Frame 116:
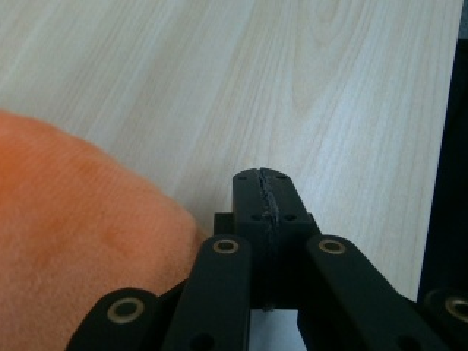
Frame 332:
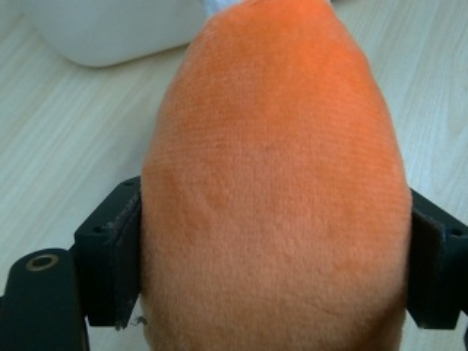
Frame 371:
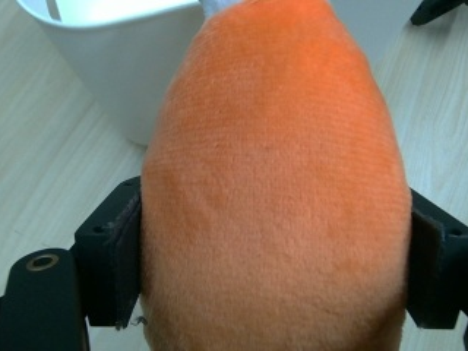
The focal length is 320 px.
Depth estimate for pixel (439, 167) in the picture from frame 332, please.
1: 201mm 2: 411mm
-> 1
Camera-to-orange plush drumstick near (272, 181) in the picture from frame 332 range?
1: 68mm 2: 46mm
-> 1
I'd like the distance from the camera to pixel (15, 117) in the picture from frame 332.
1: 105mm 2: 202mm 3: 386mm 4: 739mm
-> 2
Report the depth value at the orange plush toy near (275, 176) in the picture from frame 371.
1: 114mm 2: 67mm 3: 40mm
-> 2
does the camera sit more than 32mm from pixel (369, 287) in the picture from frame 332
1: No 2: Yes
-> 2
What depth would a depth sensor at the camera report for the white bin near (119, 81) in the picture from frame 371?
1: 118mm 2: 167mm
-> 2
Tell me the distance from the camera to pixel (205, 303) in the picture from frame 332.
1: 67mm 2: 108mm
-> 1
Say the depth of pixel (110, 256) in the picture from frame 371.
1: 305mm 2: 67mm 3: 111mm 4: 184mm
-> 2
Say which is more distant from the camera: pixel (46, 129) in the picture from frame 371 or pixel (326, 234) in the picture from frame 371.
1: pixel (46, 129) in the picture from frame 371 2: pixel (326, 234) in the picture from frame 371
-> 1
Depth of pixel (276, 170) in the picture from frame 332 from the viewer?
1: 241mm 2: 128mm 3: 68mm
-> 3
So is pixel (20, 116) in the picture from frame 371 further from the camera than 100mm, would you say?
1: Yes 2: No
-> 1
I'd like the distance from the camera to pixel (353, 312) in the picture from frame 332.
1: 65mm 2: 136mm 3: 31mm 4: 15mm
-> 1
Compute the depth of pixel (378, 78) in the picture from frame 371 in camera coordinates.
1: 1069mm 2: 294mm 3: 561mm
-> 2
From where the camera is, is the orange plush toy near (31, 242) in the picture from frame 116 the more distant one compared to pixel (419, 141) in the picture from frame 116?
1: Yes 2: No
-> 2
